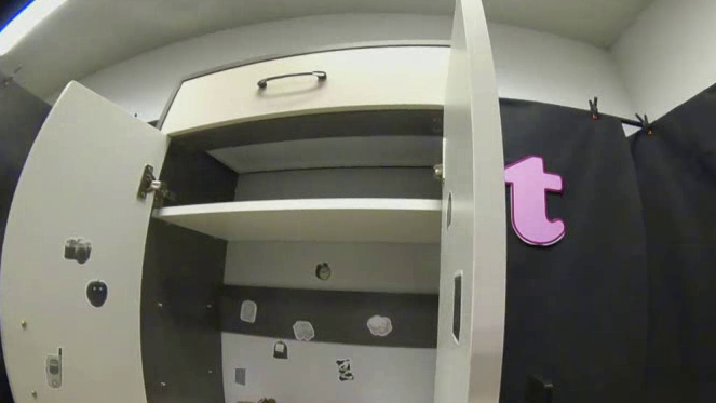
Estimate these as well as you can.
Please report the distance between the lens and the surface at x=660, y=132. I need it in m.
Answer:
Depth: 0.79 metres.
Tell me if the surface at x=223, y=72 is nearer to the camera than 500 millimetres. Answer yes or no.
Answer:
no
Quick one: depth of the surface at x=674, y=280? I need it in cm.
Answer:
Depth: 60 centimetres.
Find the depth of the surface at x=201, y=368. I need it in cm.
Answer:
The camera is 64 centimetres from the surface at x=201, y=368.
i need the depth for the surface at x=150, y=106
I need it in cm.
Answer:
The depth is 169 centimetres.
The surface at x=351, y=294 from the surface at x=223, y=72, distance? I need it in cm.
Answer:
Looks like 64 centimetres.
